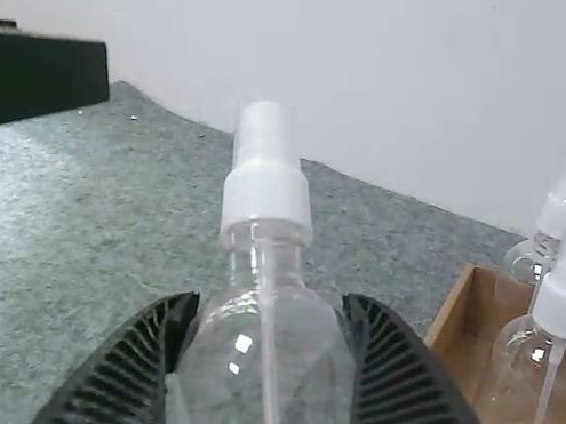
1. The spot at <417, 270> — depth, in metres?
0.389 metres.
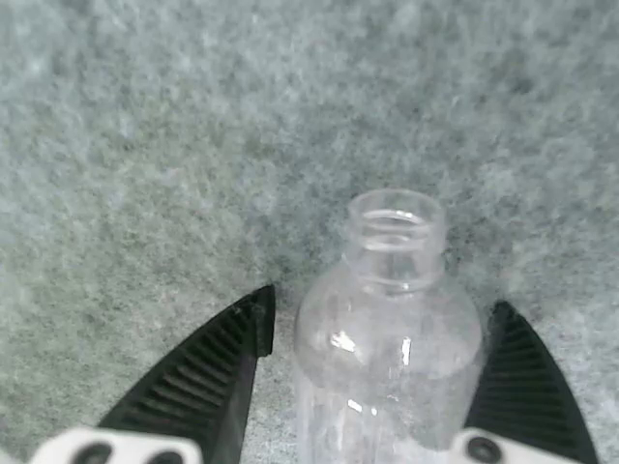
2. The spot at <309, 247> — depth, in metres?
0.112 metres.
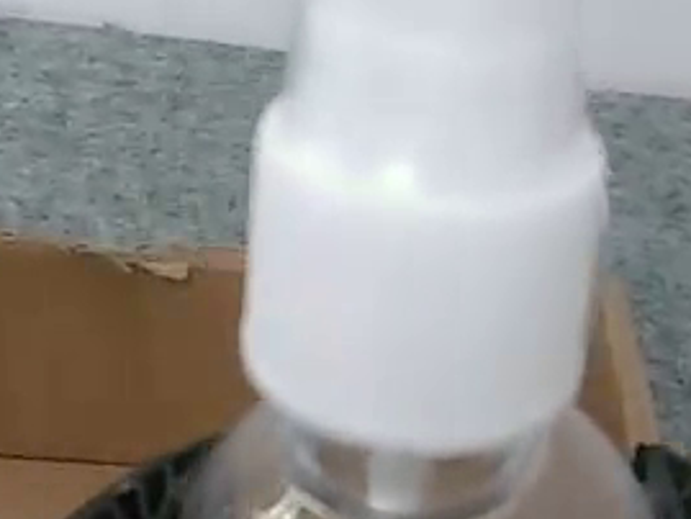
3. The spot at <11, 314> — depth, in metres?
0.186 metres.
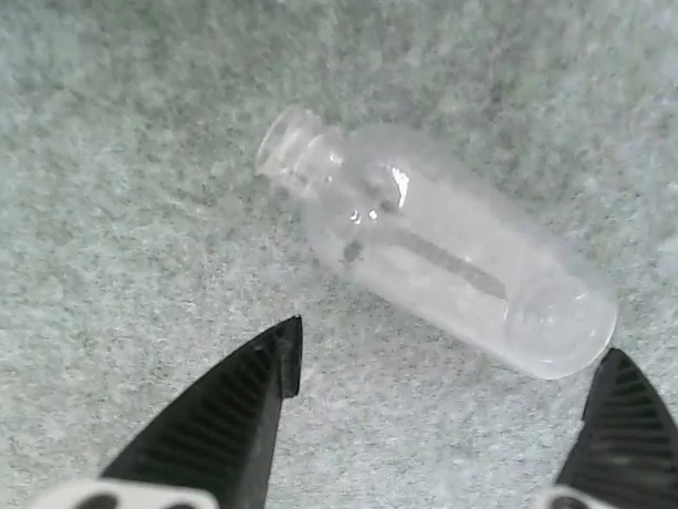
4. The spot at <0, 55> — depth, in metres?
0.116 metres.
